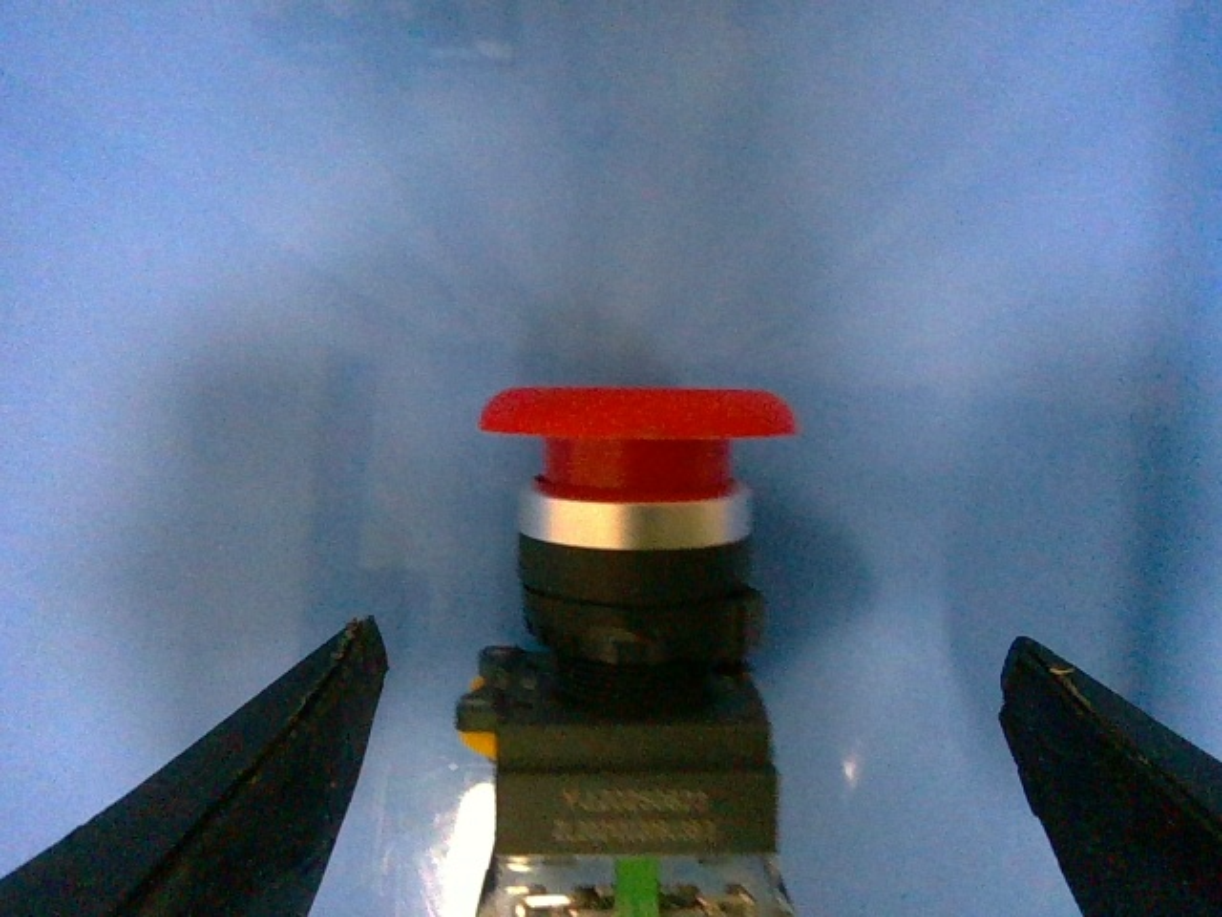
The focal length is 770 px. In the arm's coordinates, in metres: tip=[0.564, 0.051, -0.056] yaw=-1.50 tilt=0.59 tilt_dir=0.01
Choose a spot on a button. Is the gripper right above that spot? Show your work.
Button: at (636, 633)
Spot straight below the gripper: (677, 630)
Gap right in the picture: about -0.007 m
Gap up in the picture: about 0.001 m
Picture right, in the arm's axes = (cos(yaw), sin(yaw)) = (cos(-1.50), sin(-1.50)) = (0.071, -0.997)
Picture up, in the arm's axes = (-sin(yaw), cos(yaw)) = (0.997, 0.071)
Move = gap right * picture right + gap up * picture up = -0.007 * (0.071, -0.997) + 0.001 * (0.997, 0.071) = (0.001, 0.007) m
Goal = tip + move = (0.564, 0.051) + (0.001, 0.007) = (0.565, 0.058) m
Length of the move = sqrt(0.001^2 + 0.007^2) = 0.007 m
Lined up (within 0.02 m)? 0.007 < 0.02, so yes
